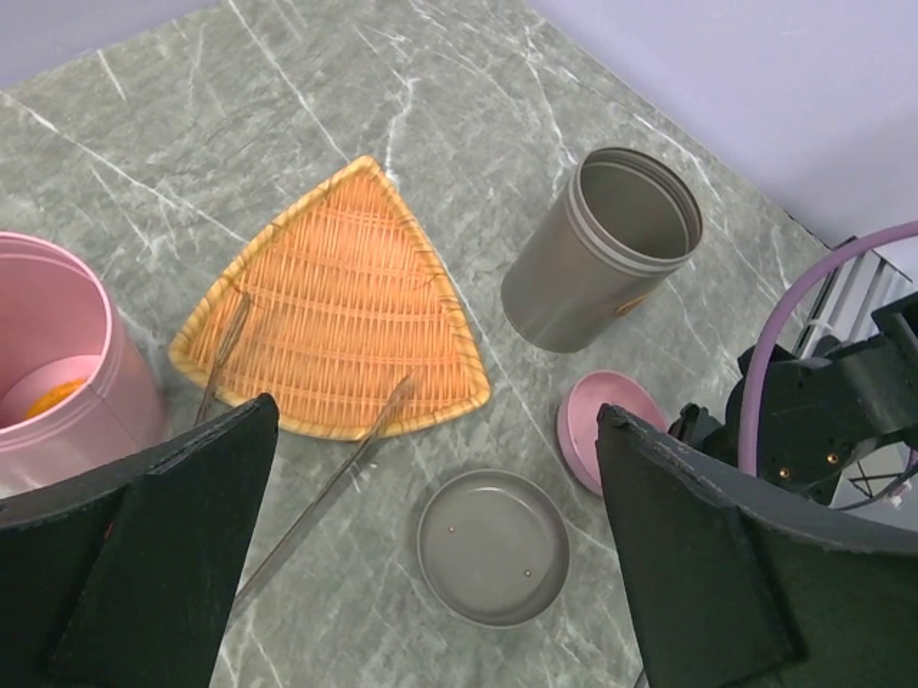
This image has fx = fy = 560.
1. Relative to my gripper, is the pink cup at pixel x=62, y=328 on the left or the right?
Left.
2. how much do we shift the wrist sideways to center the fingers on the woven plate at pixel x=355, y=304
8.3 centimetres left.
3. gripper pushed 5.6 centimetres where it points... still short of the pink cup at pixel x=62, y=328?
Yes.
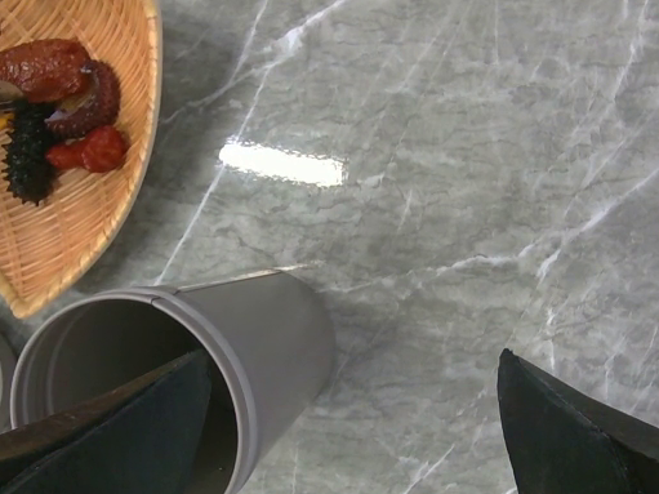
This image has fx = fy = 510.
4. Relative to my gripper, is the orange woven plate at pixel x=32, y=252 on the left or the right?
Left.
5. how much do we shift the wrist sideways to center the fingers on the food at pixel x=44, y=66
20.2 centimetres left.
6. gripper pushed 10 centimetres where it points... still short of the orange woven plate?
Yes.
